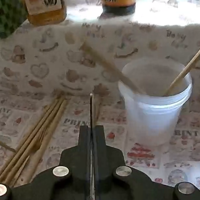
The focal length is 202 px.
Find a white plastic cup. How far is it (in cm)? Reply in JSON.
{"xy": [154, 107], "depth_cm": 22.2}
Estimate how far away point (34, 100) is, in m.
0.403
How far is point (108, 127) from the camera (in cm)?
32.2
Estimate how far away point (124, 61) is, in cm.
32.7
